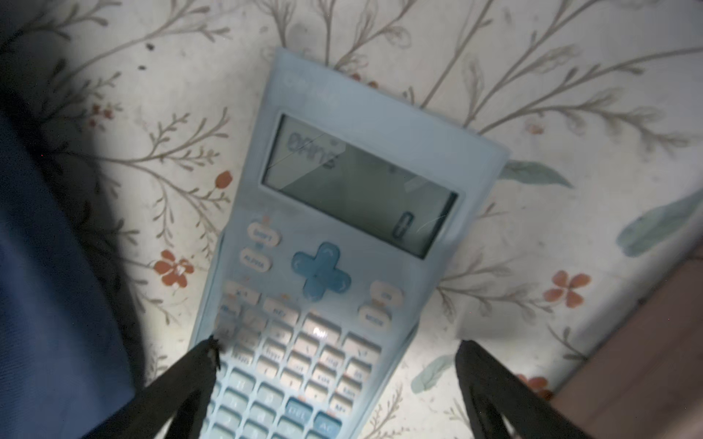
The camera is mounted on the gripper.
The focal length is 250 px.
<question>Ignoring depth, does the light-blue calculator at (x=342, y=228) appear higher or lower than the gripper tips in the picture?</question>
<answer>In the picture, the light-blue calculator at (x=342, y=228) appears higher than the gripper tips.</answer>
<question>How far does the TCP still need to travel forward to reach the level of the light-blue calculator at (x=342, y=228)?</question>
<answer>1.1 centimeters along the approach axis.</answer>
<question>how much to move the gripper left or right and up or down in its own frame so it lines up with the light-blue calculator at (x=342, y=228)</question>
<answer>Shift 0.2 centimeters to the right and 4.6 centimeters up.</answer>
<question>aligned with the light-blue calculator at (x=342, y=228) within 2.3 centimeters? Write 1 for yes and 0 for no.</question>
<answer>0</answer>
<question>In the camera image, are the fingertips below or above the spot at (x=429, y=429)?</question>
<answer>In the camera image, the fingertips are above the spot at (x=429, y=429).</answer>
